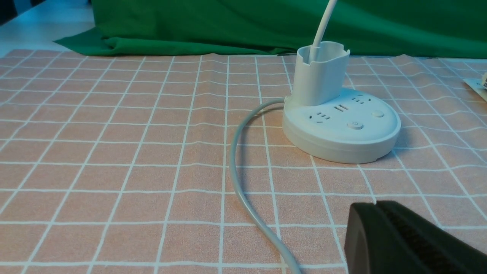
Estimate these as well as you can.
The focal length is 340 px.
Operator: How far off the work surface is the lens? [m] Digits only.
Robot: 0.232
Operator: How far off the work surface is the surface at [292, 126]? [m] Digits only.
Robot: 0.019
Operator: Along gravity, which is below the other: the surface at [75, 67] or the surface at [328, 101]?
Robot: surface at [75, 67]
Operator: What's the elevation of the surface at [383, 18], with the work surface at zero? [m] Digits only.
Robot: 0.065
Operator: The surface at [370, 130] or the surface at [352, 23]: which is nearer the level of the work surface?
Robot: surface at [370, 130]
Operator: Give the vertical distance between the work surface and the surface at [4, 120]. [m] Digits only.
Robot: 0.000
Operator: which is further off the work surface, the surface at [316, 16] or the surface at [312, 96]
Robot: surface at [316, 16]
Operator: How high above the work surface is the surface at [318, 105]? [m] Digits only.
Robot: 0.031
